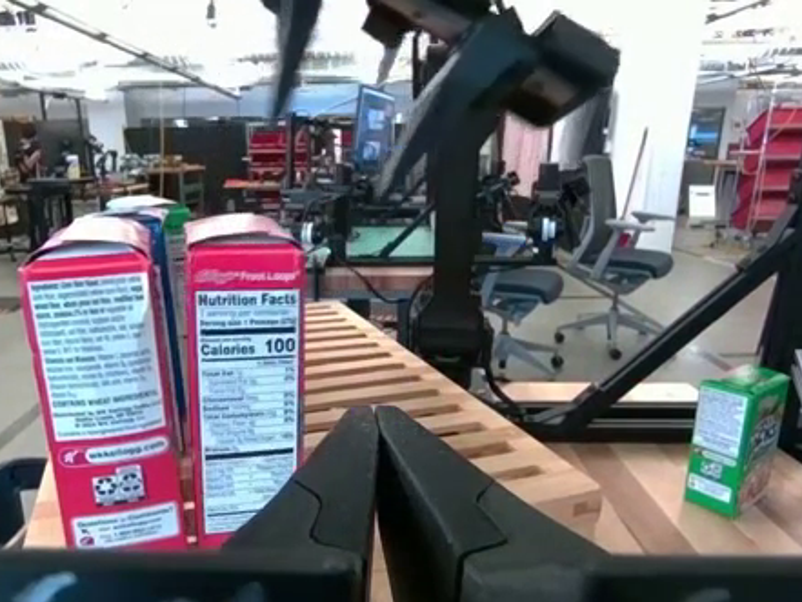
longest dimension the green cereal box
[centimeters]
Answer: 13.3 cm
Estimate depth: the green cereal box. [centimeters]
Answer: 48.9 cm
